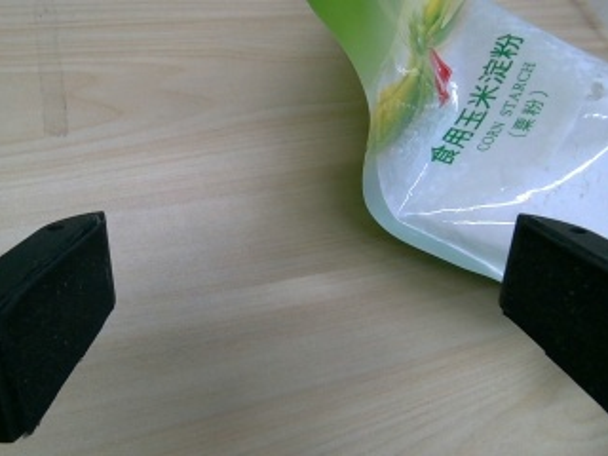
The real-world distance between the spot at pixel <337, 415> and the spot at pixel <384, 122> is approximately 0.11 m.
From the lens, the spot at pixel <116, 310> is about 0.14 m away.
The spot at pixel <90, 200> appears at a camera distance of 0.16 m.
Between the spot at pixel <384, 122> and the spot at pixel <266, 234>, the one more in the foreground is the spot at pixel <384, 122>.
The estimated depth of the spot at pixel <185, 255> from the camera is 0.16 m.
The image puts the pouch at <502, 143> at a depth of 0.17 m.
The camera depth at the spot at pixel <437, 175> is 0.17 m.
